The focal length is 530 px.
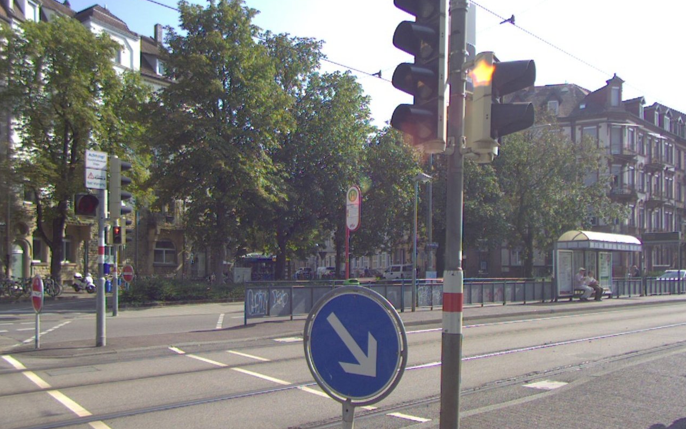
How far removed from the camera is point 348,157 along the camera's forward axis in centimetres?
2699

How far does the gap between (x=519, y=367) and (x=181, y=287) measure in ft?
51.2

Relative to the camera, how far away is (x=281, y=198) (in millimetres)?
26404

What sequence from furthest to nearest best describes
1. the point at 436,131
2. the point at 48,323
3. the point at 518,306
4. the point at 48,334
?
the point at 518,306 > the point at 48,323 > the point at 48,334 > the point at 436,131

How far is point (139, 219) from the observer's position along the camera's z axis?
3909 cm

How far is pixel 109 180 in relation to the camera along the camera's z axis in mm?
9374

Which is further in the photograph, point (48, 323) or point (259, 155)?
point (259, 155)

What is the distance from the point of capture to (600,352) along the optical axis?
30.5 ft

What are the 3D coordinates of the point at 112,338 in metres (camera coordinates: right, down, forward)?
(-4.28, 2.20, 9.28)

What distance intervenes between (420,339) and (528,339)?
6.92ft

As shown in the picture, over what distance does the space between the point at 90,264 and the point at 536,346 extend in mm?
32838

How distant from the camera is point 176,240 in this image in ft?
137

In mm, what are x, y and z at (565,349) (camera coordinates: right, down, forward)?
(3855, 2280, 9589)

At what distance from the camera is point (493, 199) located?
109 feet

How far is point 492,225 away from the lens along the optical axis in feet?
113

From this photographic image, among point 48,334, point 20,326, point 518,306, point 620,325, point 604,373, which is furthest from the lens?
point 518,306

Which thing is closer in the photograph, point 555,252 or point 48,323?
point 48,323

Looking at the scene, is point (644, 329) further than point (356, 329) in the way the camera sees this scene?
Yes

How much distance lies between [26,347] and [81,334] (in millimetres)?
1417

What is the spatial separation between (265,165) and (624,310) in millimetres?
14960

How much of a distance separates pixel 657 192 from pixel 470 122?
66614 millimetres

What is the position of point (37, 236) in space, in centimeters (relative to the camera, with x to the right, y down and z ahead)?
(-1951, 128, 3194)

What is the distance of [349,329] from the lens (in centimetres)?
303
